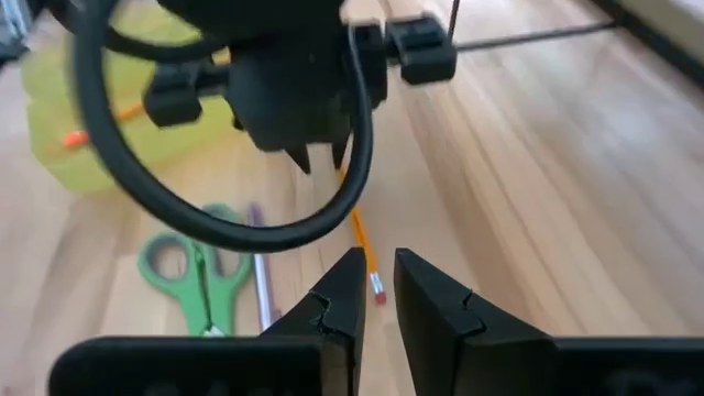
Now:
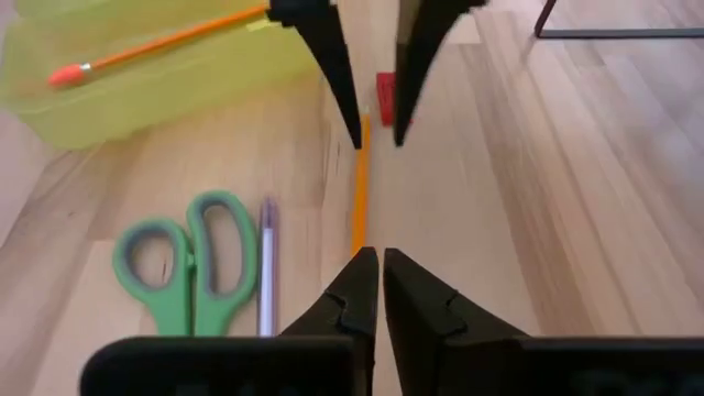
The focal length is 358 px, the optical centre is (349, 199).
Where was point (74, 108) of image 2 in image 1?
[91, 158]
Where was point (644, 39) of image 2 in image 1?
[532, 43]
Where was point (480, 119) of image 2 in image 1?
[410, 122]
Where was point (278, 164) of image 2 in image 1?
[257, 179]
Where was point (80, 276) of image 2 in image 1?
[115, 283]
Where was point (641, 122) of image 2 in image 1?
[533, 106]
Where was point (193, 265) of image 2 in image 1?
[201, 259]
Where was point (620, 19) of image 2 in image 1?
[514, 30]
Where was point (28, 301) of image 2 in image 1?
[77, 307]
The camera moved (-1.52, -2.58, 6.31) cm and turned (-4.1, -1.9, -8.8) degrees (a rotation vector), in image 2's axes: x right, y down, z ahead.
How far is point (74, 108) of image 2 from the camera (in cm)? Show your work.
In image 1: (91, 158)
Lens distortion: small
Without the rotation = (91, 158) rotated by (4.1, 1.9, 8.8) degrees = (116, 95)
Disparity in x = 116 - 74 = 42 px
Pixels from centre = 116 - 349 = -233 px
Depth = (focal length * move right - pixels from centre * move ahead) / disparity = (358 * (-1.52) - (-233) * 6.31) / 42 = (-544.16 - (-1470.23)) / 42 = 926.07 / 42 = 22.0 cm
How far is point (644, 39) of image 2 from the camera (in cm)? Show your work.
In image 1: (532, 43)
Lens distortion: small
Without the rotation = (532, 43) rotated by (4.1, 1.9, 8.8) degrees = (578, 41)
Disparity in x = 578 - 644 = -66 px
Pixels from centre = 578 - 349 = 229 px
Depth = (focal length * move right - pixels from centre * move ahead) / disparity = (358 * (-1.52) - 229 * 6.31) / (-66) = (-544.16 - 1444.99) / (-66) = -1989.15 / (-66) = 30.1 cm
